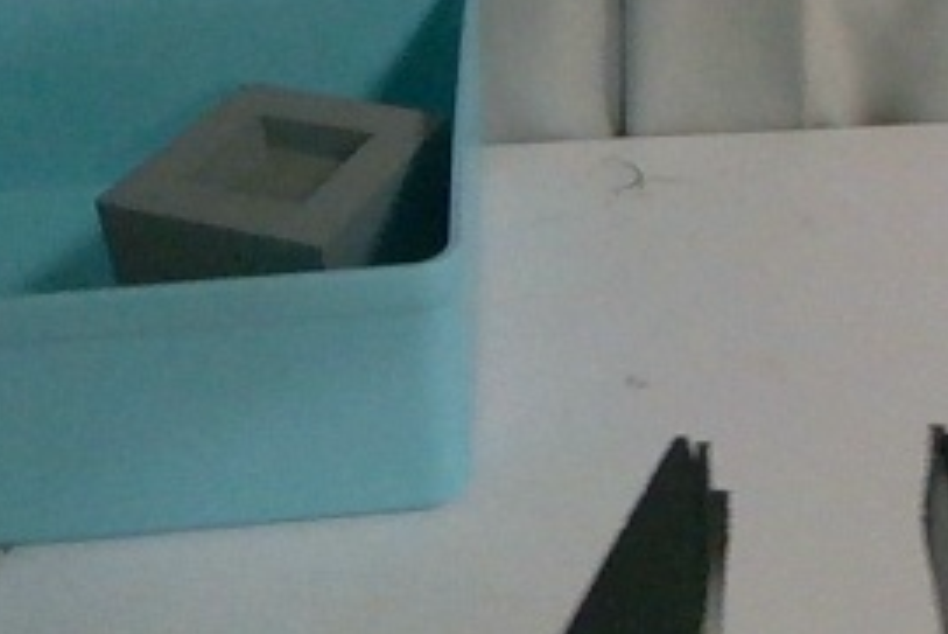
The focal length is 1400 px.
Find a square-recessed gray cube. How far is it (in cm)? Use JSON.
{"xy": [285, 180], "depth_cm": 49.8}
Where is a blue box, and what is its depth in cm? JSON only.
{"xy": [68, 401], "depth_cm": 41.2}
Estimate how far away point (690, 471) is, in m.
0.094
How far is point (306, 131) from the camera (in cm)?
51.3
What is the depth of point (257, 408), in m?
0.421
